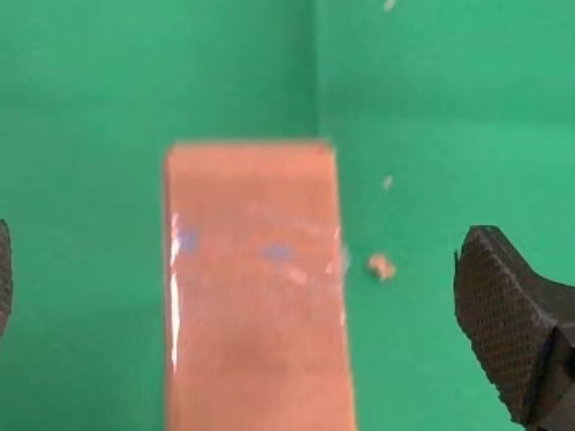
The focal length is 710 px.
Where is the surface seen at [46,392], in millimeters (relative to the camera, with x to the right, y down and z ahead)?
(-148, 108, 417)

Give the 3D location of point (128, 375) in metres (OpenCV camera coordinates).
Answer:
(-0.098, 0.098, 0.426)

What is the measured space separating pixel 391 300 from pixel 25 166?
0.260 meters

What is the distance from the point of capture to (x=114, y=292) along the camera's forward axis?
1.453ft

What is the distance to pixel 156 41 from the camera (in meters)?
0.508

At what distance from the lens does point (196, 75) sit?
0.500m

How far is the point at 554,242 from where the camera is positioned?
1.575 feet

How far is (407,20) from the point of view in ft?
1.726

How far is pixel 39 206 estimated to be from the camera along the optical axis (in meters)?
0.458

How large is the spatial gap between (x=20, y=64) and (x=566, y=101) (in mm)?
388

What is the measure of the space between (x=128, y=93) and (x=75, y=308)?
0.158 metres

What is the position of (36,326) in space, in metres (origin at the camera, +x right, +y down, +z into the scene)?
(-0.159, 0.070, 0.431)

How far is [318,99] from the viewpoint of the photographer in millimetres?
500

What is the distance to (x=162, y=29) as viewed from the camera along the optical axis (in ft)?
1.675

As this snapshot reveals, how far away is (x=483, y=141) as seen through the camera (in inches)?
19.67

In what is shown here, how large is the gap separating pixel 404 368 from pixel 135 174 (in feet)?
0.699

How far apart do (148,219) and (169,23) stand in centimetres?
15.3
